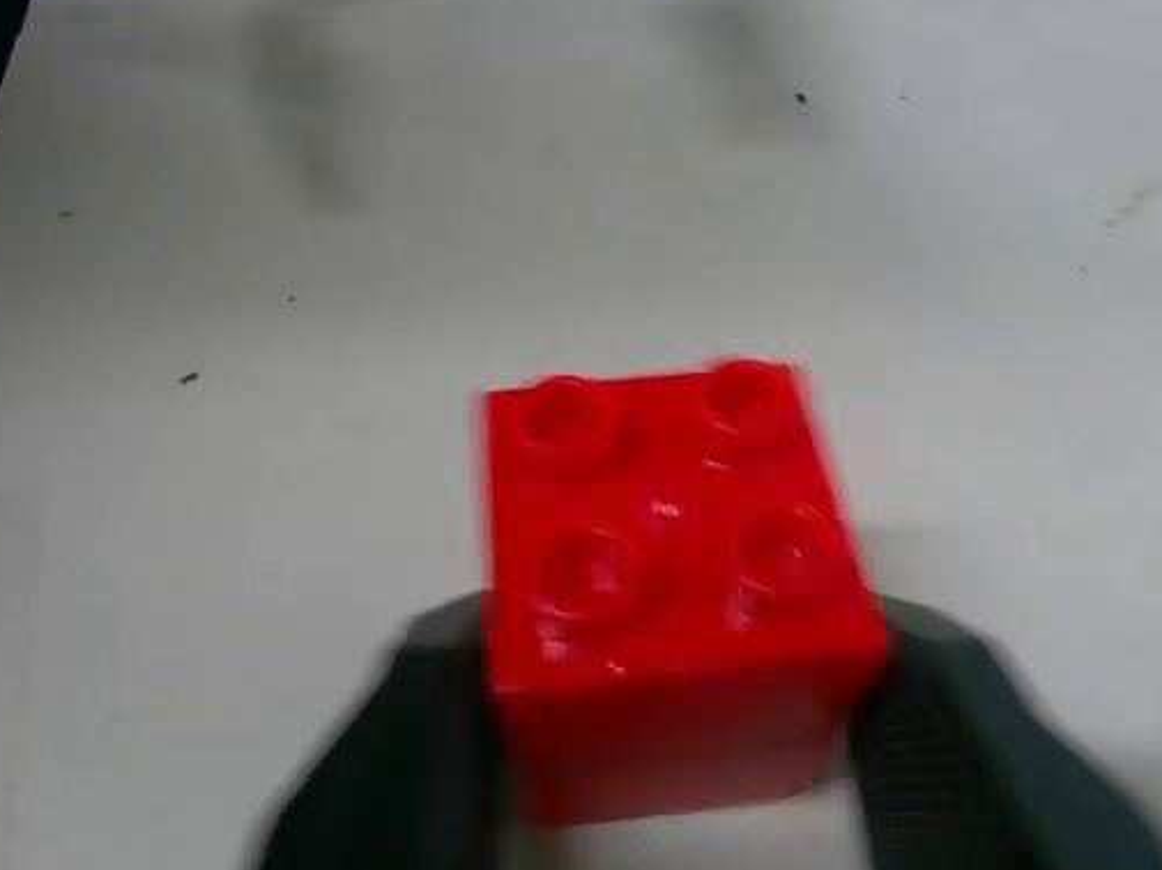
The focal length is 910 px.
The width of the red cube is thirty-one millimetres.
